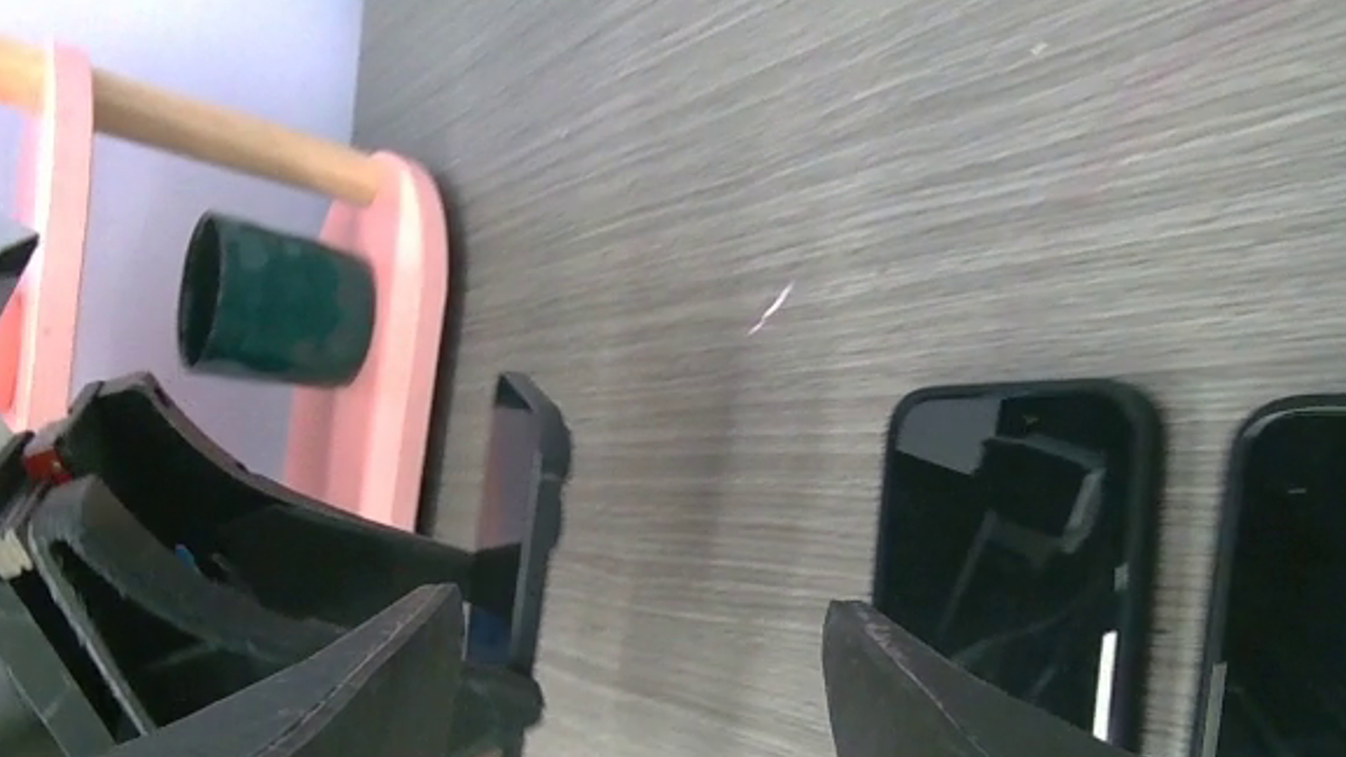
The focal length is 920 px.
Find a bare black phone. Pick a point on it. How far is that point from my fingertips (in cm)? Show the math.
Where the fingertips would meet: at (638, 621), depth ~ 14.9 cm
Bare black phone: at (1022, 487), depth ~ 23.2 cm
Forward = object depth - fingertip depth = 23.2 - 14.9 = 8.3 cm
Right of the fingertips ~ 9.6 cm
Down from the fingertips ~ -2.4 cm
Distance = sqrt(forward**2 + right**2 + down**2) = sqrt(8.3**2 + 9.6**2 + (-2.4)**2) = 12.9 cm
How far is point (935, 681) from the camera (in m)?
0.104
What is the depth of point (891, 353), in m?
0.279
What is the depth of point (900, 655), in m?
0.114
